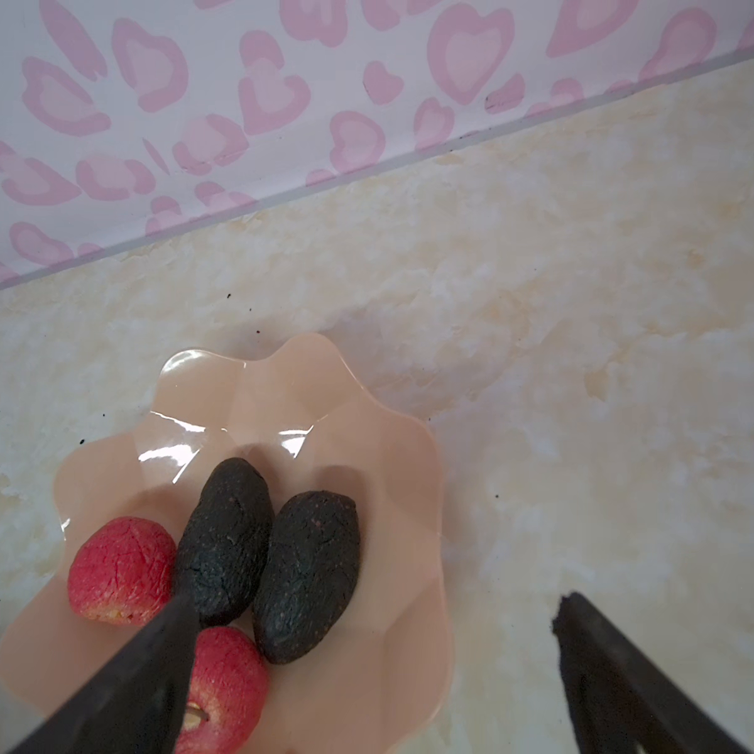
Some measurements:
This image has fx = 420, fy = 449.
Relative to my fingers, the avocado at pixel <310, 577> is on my left.
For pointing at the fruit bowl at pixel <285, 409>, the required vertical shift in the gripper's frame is down.
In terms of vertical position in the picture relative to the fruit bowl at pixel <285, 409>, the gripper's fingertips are further down.
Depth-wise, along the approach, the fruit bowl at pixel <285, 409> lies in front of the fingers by 18.4 cm.
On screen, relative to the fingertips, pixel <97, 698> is lower.
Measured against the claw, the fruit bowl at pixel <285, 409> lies left.
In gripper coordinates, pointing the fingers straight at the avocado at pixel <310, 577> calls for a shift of 3.0 cm left and 9.7 cm down.
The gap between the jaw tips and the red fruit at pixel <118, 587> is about 19.4 cm.
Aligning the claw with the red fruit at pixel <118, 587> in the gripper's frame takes 13.3 cm left and 10.7 cm down.
